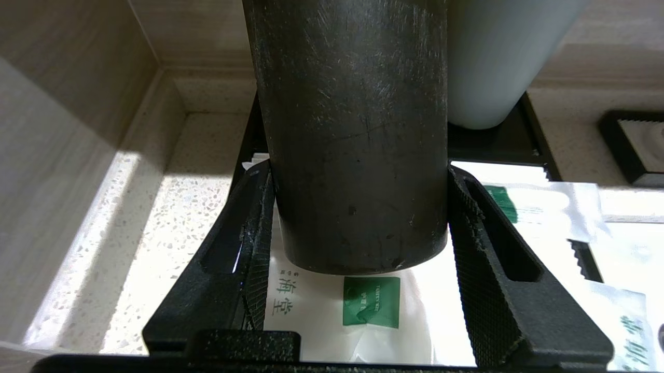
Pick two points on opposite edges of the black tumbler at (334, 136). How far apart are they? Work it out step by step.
Real size: about 5.8 cm
Opposite edges: (266, 137), (447, 136)
Apparent size = sqrt((447 - 266)^2 + (137 - 136)^2) = 181 px
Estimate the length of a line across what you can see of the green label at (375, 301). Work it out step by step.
Real size: about 2.6 cm
Opposite edges: (343, 301), (399, 302)
Apparent size = sqrt((399 - 343)^2 + (302 - 301)^2) = 56 px
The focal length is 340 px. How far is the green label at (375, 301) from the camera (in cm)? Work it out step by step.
Depth = focal length * real size / apparent size = 340 * 2.6 / 56 = 15.8 cm
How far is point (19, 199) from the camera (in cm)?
17.8
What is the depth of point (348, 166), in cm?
9.8
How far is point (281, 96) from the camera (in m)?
0.10
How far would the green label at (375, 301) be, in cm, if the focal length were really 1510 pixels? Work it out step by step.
Depth = focal length * real size / apparent size = 1510 * 2.6 / 56 = 70.1 cm
